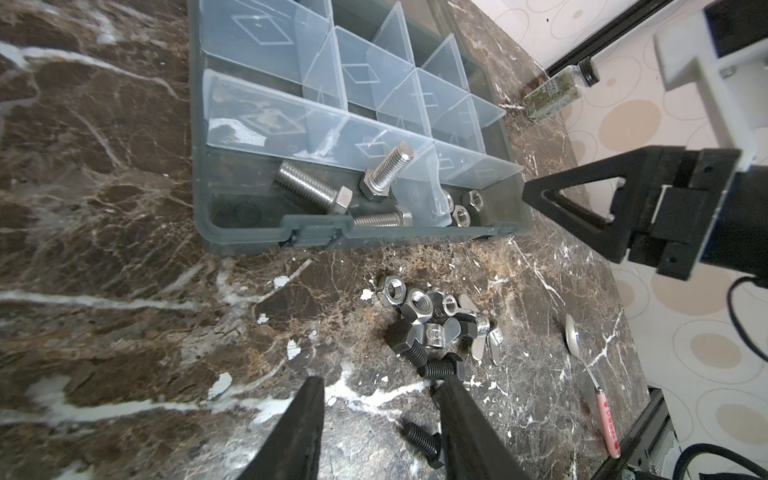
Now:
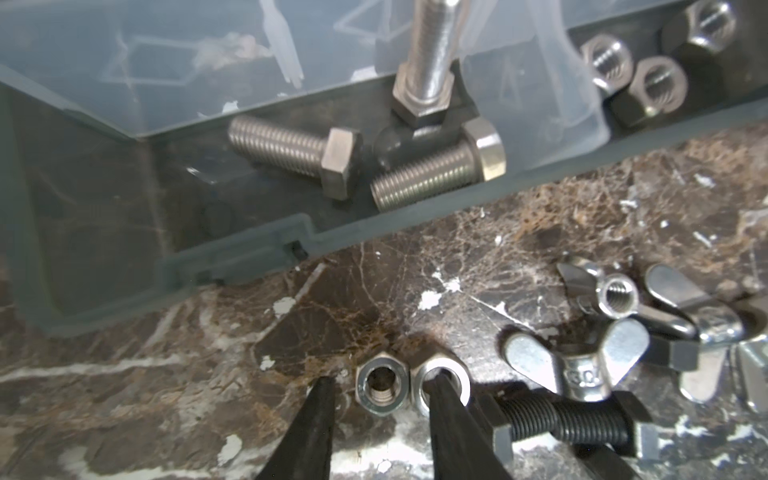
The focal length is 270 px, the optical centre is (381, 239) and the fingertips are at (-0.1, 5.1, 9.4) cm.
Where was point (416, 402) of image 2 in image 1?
[356, 356]
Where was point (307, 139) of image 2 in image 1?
[325, 187]
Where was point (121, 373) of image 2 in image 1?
[132, 310]
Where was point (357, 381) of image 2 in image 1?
[322, 339]
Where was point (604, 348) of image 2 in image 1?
[444, 326]
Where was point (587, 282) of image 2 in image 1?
[438, 299]
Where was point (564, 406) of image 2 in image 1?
[428, 358]
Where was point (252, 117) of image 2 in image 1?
[292, 164]
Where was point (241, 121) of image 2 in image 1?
[289, 164]
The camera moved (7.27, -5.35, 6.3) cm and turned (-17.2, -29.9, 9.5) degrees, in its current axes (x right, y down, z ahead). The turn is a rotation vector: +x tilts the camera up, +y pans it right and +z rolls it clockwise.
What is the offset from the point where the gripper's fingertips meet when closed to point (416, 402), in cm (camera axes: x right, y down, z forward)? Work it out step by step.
Same point in image 1: (356, 356)
Lens distortion: small
Corrected for the turn = (356, 356) rotated by (17.2, 29.9, -9.5) degrees = (515, 265)
Parallax in y = 265 - 402 = -137 px
Pixels from centre = 265 - 239 = 26 px
Depth = (focal length * move down - pixels from centre * move ahead) / parallax = (270 * (-5.35) - 26 * 6.3) / (-137) = (-1444.5 - 163.8) / (-137) = -1608.3 / (-137) = 11.7 cm
Right of the camera ~ 1.5 cm
Down from the camera ~ 6.6 cm
Offset = (right, down, depth) - fingertips = (1.5, 6.6, 11.7) - (-0.1, 5.1, 9.4) = (1.6, 1.5, 2.3) cm
Between the fingers? no
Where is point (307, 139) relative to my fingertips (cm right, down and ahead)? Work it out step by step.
Same point in image 1: (325, 187)
Lens distortion: small
Corrected for the turn = (325, 187) rotated by (17.2, 29.9, -9.5) degrees = (455, 90)
Parallax in x = 455 - 307 = 148 px
Pixels from centre = 455 - 381 = 74 px
Depth = (focal length * move right - pixels from centre * move ahead) / parallax = (270 * 7.27 - 74 * 6.3) / 148 = (1962.9 - 466.2) / 148 = 1496.7 / 148 = 10.1 cm
Right of the camera ~ -2.8 cm
Down from the camera ~ -3.5 cm
Offset = (right, down, depth) - fingertips = (-2.8, -3.5, 10.1) - (-0.1, 5.1, 9.4) = (-2.7, -8.6, 0.7) cm
Between the fingers? no
